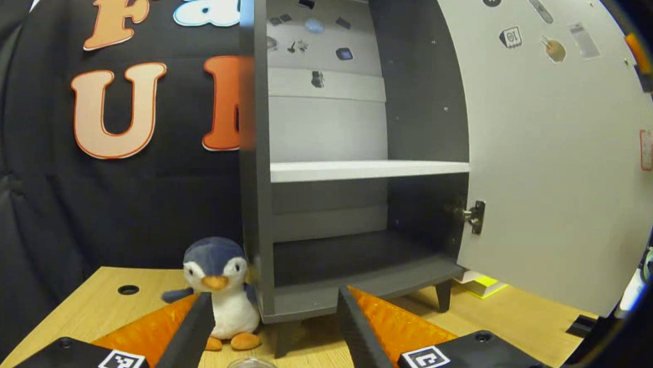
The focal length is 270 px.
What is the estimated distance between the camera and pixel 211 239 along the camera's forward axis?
13.80 inches

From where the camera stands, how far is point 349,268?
1.425 ft

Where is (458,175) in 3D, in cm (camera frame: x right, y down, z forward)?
(23.7, -1.5, 43.6)

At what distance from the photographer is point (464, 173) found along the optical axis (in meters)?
0.420

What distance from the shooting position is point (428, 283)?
37.3 centimetres

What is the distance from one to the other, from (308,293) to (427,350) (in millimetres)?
308

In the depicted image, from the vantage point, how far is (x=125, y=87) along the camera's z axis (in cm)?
53.2

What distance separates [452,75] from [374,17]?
367mm

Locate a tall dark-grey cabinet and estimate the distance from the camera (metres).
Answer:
[258, 120], 0.273 metres

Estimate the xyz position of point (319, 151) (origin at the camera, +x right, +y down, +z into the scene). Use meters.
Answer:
(-0.014, -0.082, 0.599)

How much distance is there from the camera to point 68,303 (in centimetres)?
32.3

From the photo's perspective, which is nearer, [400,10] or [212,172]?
[400,10]

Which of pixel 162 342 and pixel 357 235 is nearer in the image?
pixel 162 342

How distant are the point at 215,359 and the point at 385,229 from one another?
0.493 metres

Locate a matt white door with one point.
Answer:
(559, 145)

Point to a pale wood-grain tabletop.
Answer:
[488,316]

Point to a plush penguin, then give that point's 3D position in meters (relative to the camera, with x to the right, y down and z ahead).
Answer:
[221,293], at (-0.151, 0.193, 0.356)

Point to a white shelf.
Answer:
[364, 170]

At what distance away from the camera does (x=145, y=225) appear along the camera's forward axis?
59.8cm

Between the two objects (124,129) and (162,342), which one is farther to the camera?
(124,129)

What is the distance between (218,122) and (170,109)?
13.9cm

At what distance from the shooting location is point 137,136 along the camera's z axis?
56.6 cm
